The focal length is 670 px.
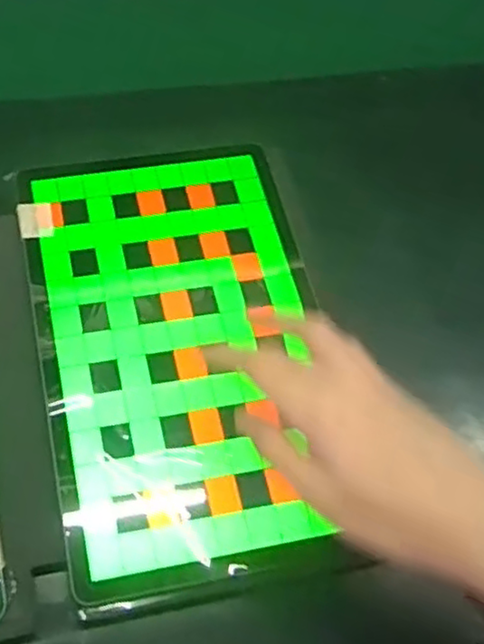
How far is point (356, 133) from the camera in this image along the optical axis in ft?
1.674

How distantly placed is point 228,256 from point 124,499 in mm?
156

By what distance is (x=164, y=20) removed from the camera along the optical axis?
1.724ft

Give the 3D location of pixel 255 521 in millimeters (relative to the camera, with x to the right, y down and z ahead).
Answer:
(4, 100, 355)

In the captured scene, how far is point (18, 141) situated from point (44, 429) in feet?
0.718

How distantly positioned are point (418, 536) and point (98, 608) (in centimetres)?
15.7

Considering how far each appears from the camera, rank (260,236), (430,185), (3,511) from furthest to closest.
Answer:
(430,185), (260,236), (3,511)

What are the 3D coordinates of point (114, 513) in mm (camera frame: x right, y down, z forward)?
(-66, 96, 339)

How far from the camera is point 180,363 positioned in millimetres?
378

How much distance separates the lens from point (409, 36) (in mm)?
579

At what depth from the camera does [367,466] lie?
0.278 m

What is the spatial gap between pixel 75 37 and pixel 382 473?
16.21 inches

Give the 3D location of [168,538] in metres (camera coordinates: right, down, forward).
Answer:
(-0.039, 0.107, 0.340)

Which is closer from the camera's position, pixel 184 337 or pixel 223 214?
pixel 184 337

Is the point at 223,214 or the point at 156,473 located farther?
the point at 223,214

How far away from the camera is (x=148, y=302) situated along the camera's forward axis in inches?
15.25

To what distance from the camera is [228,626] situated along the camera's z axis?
369mm

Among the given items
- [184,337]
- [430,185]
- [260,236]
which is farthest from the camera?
[430,185]

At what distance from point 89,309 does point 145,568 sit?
141mm

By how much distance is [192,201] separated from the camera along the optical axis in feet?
1.378

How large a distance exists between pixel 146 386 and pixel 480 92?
37.2 cm

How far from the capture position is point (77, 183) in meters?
0.407

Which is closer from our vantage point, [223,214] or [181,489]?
[181,489]
